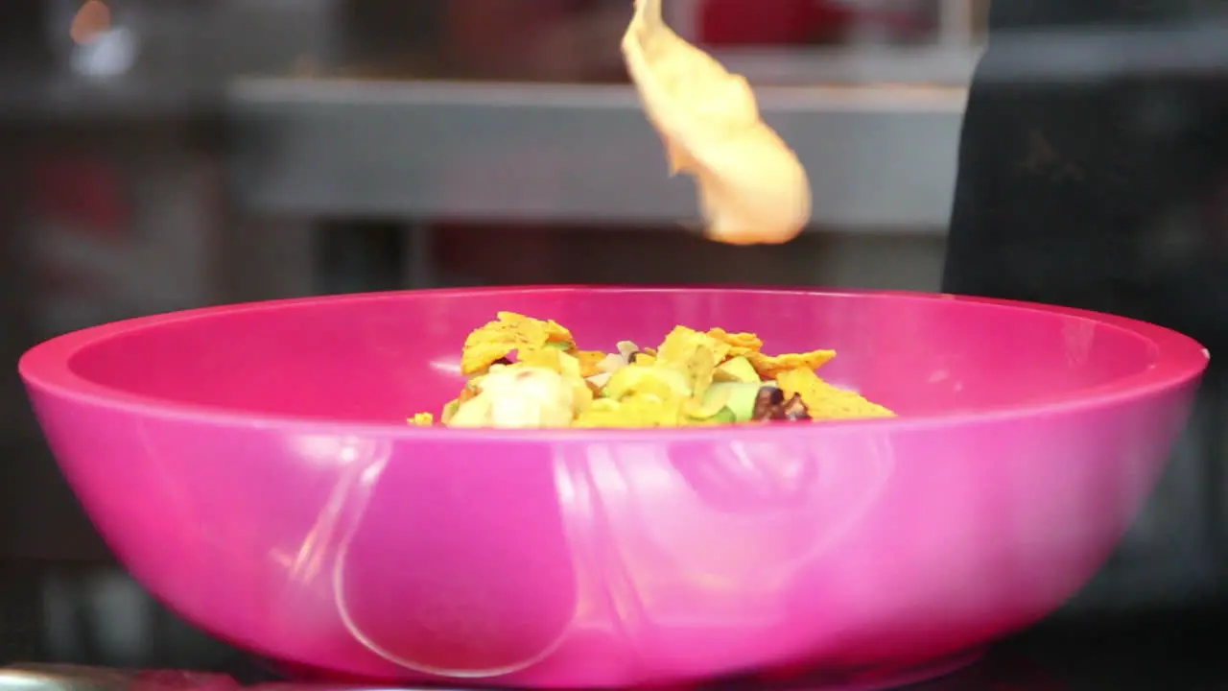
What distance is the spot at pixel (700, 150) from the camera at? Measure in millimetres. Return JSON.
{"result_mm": 577}
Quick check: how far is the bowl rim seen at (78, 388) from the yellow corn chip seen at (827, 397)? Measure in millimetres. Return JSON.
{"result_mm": 204}
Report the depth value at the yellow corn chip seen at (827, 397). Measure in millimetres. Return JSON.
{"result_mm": 579}
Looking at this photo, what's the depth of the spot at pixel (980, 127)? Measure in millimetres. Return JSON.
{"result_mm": 678}
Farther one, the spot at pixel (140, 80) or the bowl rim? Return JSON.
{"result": "spot at pixel (140, 80)"}
